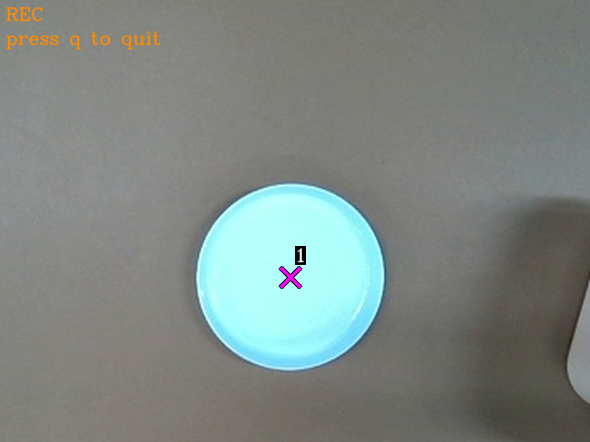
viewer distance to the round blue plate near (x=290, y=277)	25.0 in
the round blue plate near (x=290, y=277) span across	7.4 in
